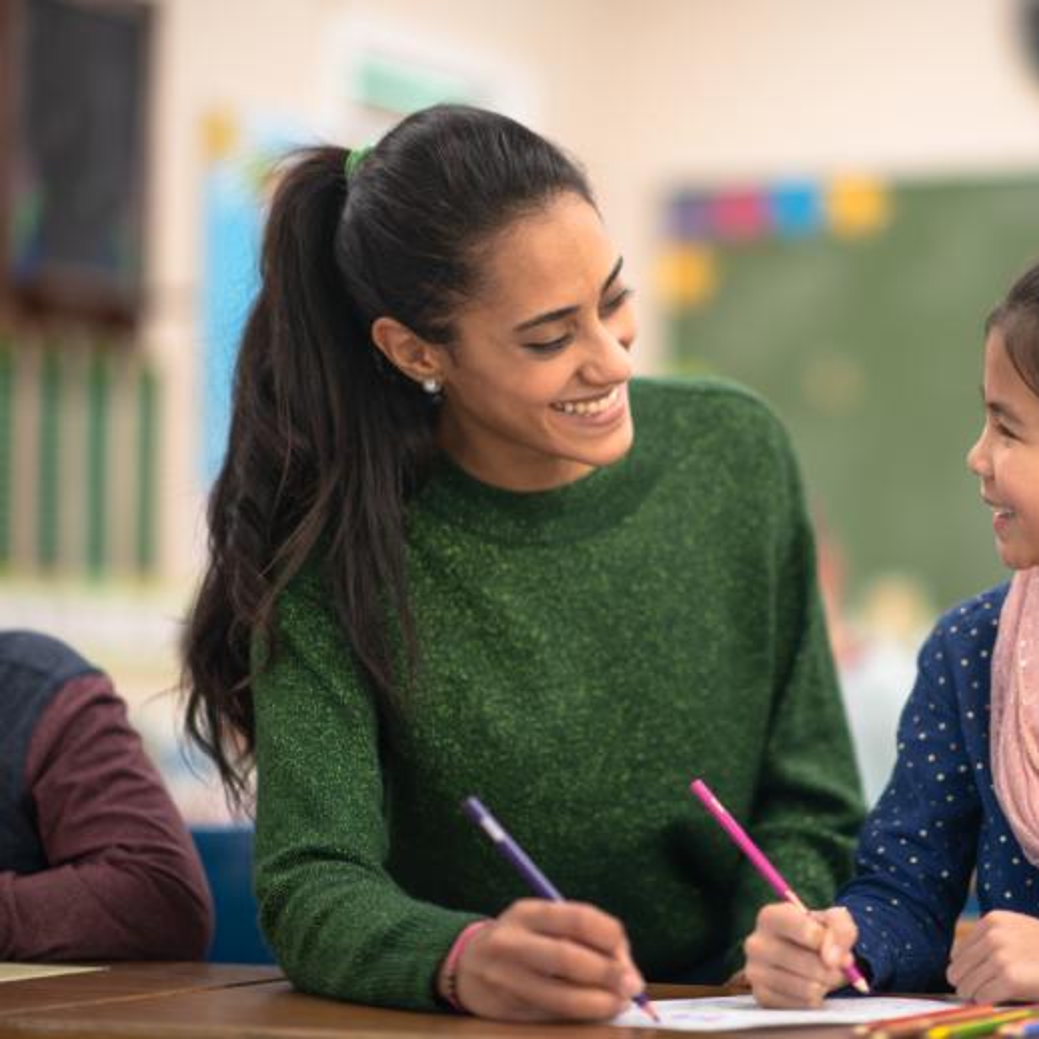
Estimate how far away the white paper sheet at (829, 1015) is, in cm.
226.8
